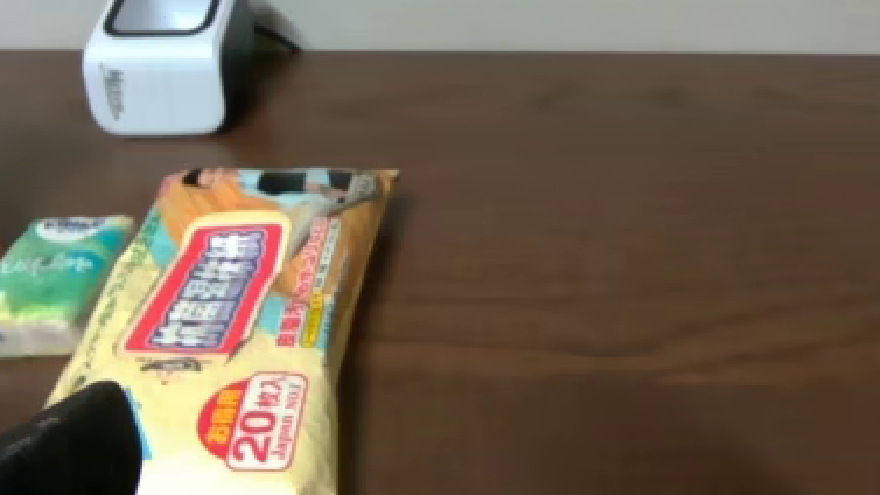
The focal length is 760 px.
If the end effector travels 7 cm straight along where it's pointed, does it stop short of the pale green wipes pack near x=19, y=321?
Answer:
yep
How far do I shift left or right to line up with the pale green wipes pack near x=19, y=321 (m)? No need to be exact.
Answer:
left by 0.20 m
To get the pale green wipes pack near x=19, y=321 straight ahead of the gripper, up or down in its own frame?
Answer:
down
